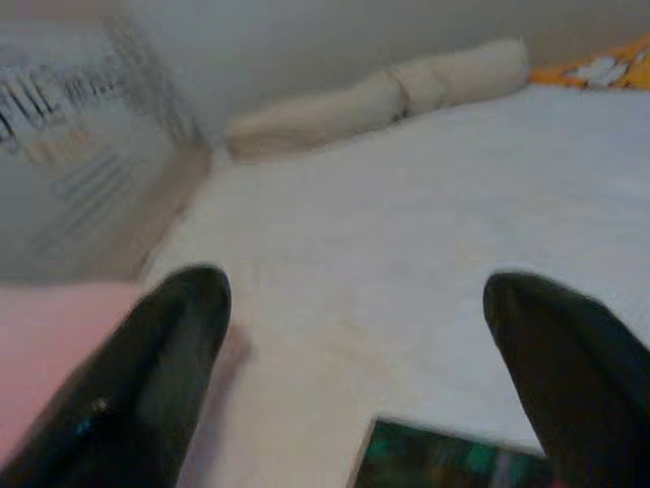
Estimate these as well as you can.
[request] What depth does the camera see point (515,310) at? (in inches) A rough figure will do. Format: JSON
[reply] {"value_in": 4}
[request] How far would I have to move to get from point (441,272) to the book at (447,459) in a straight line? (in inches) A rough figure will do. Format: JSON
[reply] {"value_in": 9}
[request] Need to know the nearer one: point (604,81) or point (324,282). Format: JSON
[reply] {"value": "point (324,282)"}
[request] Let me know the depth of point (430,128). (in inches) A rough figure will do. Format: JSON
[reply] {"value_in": 38}
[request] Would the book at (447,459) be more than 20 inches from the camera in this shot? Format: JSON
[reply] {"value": false}
